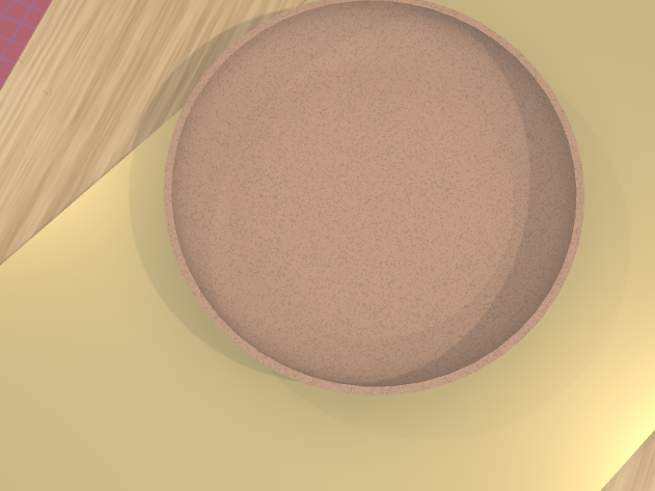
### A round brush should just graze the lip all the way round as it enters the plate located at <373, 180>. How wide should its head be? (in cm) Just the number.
17.8

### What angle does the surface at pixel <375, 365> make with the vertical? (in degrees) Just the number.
55

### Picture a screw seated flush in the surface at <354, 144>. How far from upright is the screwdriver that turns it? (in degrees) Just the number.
0

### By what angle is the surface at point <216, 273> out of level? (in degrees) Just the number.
36

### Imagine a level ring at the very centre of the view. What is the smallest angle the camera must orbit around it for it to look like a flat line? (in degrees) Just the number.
77

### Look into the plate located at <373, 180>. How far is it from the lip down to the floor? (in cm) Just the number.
2.1

